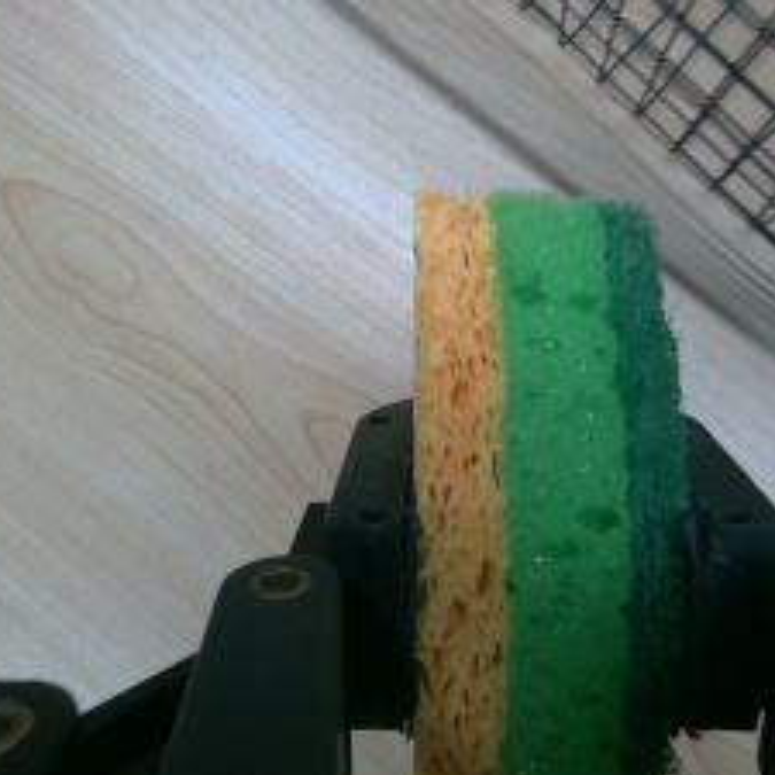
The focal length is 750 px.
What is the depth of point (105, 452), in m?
0.184
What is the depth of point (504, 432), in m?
0.076
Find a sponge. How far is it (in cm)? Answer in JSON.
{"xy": [549, 432], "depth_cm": 7.6}
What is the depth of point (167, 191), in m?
0.187
